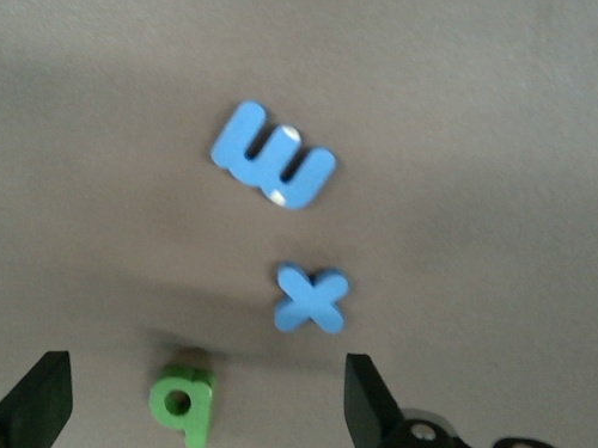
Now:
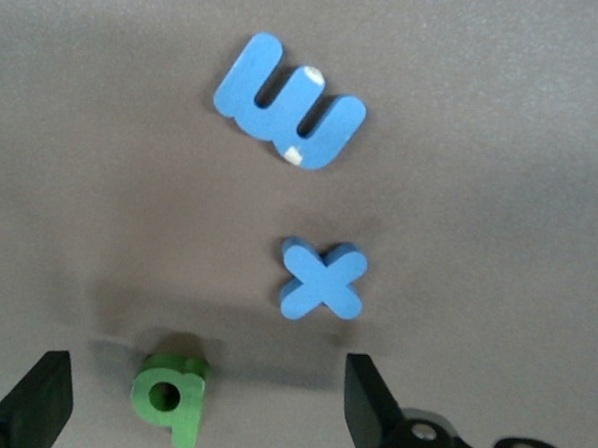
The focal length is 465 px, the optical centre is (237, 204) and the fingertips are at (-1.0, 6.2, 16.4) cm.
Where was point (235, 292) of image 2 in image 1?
[235, 309]
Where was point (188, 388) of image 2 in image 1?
[197, 395]
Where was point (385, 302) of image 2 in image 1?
[364, 318]
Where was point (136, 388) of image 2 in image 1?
[153, 396]
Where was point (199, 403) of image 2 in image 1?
[208, 408]
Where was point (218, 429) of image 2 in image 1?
[226, 431]
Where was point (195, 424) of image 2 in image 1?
[205, 427]
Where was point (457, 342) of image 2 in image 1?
[429, 352]
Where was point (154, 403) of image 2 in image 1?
[169, 408]
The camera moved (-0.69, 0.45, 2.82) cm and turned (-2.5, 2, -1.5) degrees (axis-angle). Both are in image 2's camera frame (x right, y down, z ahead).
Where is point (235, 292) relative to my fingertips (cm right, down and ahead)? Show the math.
Same point in image 1: (235, 309)
Lens distortion: small
Without the rotation = (235, 309) rotated by (2.5, -2, 1.5) degrees = (216, 288)
Shift in x = 216 − 235 = -19 px
Pixels from centre = 216 − 237 = -21 px
Depth = (focal length × move right − pixels from centre × move ahead) / shift = (465 × (-0.69) − (-21) × 2.82) / (-19) = (-320.85 − (-59.22)) / (-19) = -261.63 / (-19) = 13.8 cm
Right of the camera = (x − centre x) × depth / focal length = (235 − 237) × 13.8 / 465 = -0.1 cm
Down from the camera = (y − centre y) × depth / focal length = (292 − 204) × 13.8 / 465 = 2.6 cm
From the fingertips = (right, down, depth) − fingertips = (-0.1, 2.6, 13.8) − (-1.0, 6.2, 16.4) = (0.9, -3.6, -2.6) cm
Between the fingers? no
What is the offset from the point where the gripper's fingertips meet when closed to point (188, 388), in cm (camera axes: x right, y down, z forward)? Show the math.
Same point in image 1: (197, 395)
Lens distortion: small
Without the rotation = (197, 395) rotated by (2.5, -2, 1.5) degrees = (177, 371)
Shift in y = 371 − 388 = -17 px
Pixels from centre = 371 − 204 = 167 px
Depth = (focal length × move down − pixels from centre × move ahead) / shift = (465 × 0.45 − 167 × 2.82) / (-17) = (209.25 − 470.94) / (-17) = -261.69 / (-17) = 15.4 cm
Right of the camera = (x − centre x) × depth / focal length = (188 − 237) × 15.4 / 465 = -1.6 cm
Down from the camera = (y − centre y) × depth / focal length = (388 − 204) × 15.4 / 465 = 6.1 cm
From the fingertips = (right, down, depth) − fingertips = (-1.6, 6.1, 15.4) − (-1.0, 6.2, 16.4) = (-0.6, -0.1, -1.0) cm
Between the fingers? yes
